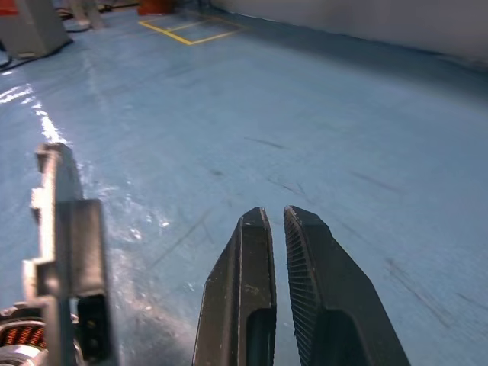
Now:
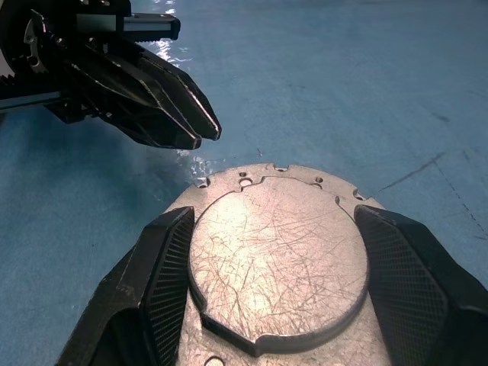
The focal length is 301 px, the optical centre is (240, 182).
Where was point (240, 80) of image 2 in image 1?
hidden
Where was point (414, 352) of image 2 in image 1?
on the gripper
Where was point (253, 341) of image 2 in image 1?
out of view
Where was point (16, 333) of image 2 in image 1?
out of view
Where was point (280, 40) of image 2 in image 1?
[90, 136]
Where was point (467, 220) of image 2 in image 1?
hidden
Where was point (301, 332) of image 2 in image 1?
out of view
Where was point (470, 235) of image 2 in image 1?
hidden
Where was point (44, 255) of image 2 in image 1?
out of view
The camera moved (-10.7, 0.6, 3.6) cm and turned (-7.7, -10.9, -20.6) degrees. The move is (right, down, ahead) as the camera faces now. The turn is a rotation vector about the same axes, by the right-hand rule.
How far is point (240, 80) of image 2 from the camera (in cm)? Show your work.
In image 1: hidden, so can't triangulate
Depth by eye ≈ 24.7 cm
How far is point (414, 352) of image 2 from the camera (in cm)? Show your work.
In image 1: it moves with the camera, so can't triangulate
Depth by eye ≈ 6.7 cm
